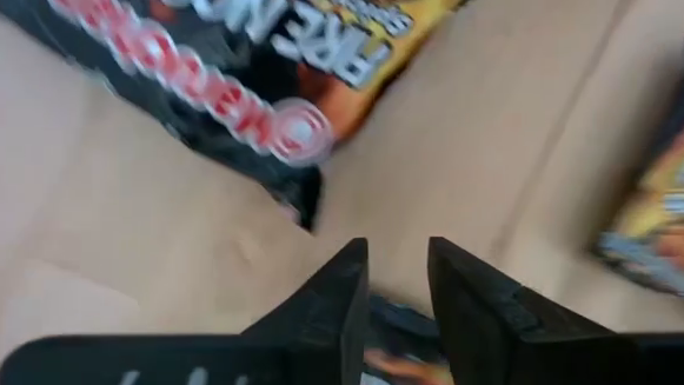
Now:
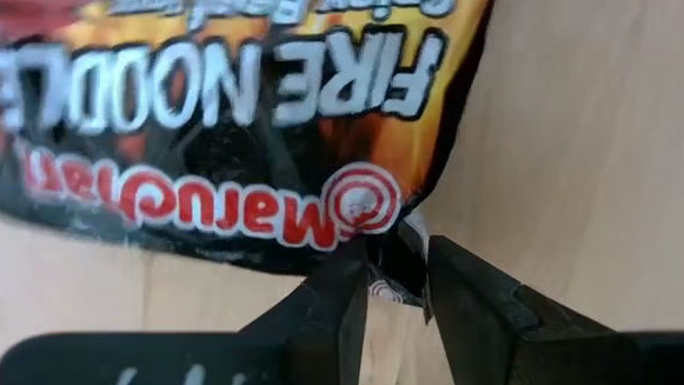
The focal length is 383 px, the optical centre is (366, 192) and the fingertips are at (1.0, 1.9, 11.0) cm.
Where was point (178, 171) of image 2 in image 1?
[184, 43]
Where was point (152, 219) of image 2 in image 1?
[145, 71]
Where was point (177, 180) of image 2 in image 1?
[180, 50]
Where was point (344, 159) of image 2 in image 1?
[302, 94]
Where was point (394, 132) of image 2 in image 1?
[341, 94]
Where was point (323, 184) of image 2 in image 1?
[279, 101]
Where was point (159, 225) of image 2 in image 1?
[148, 78]
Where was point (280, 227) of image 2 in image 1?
[236, 119]
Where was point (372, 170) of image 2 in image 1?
[317, 113]
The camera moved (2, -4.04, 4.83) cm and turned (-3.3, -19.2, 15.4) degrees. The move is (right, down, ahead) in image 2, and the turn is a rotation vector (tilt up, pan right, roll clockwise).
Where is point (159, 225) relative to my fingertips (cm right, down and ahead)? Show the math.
Same point in image 1: (148, 78)
Lens distortion: small
Corrected for the turn = (148, 78) rotated by (3.3, 19.2, -15.4) degrees = (271, 109)
Parallax in y = 109 - 225 = -116 px
Pixels from centre = 109 - 192 = -83 px
Depth = (focal length * move down - pixels from centre * move ahead) / parallax = (383 * (-4.04) - (-83) * 4.83) / (-116) = (-1547.32 - (-400.89)) / (-116) = -1146.43 / (-116) = 9.9 cm
Right of the camera = (x - centre x) * depth / focal length = (159 - 366) * 9.9 / 383 = -5.4 cm
Down from the camera = (y - centre y) * depth / focal length = (225 - 192) * 9.9 / 383 = 0.9 cm
Offset = (right, down, depth) - fingertips = (-5.4, 0.9, 9.9) - (1.0, 1.9, 11.0) = (-6.4, -1.0, -1.1) cm
If I closed now, would that point be between the fingertips? no
